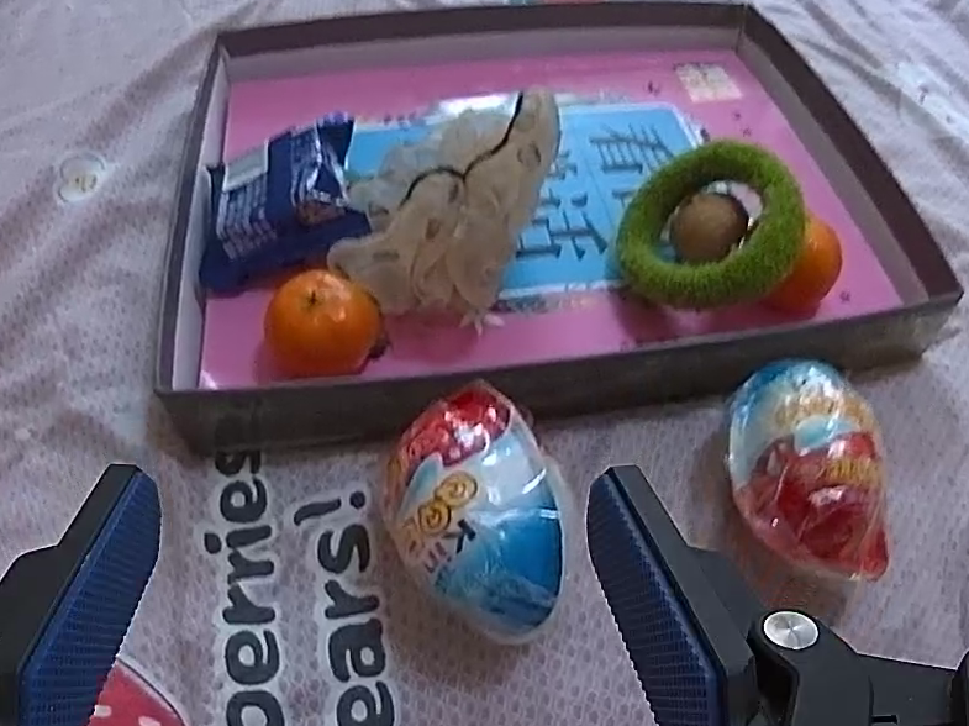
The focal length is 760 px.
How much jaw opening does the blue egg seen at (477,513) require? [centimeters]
4.6 cm

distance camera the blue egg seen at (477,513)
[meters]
0.178 m

